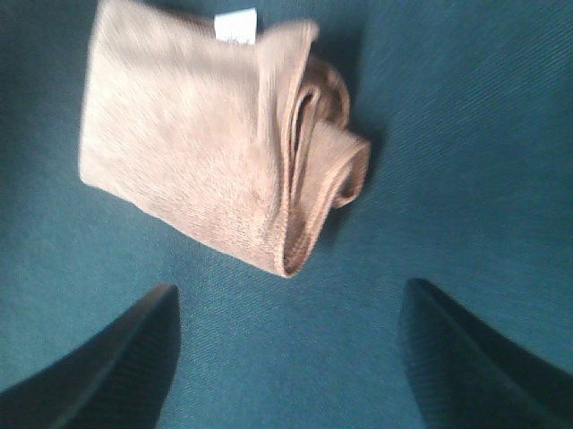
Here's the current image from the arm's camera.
### Calculate the distance from the spot at pixel column 470, row 290 to the small white tag at pixel column 237, row 23. Give it in centimeters. Round it.
A string stretched from the spot at pixel column 470, row 290 to the small white tag at pixel column 237, row 23 would measure 20 cm.

### The spot at pixel column 142, row 263 is how far from the camera? Give it in centimeters. Round it.
In camera coordinates, the spot at pixel column 142, row 263 has a depth of 31 cm.

### Find the depth of the small white tag at pixel column 237, row 23. Give it in centimeters. Round it.
The small white tag at pixel column 237, row 23 appears at a camera distance of 26 cm.

### Estimate depth: the spot at pixel column 198, row 275. Give it in centimeters. Round it.
The camera is separated from the spot at pixel column 198, row 275 by 30 cm.

### Estimate the camera's range to the spot at pixel column 470, row 290. Give it in centimeters. Round it.
From where the picture was taken, the spot at pixel column 470, row 290 is about 24 cm away.

### Estimate the camera's range to the spot at pixel column 427, row 133. Give it in centimeters. Round it.
The spot at pixel column 427, row 133 is at a depth of 23 cm.

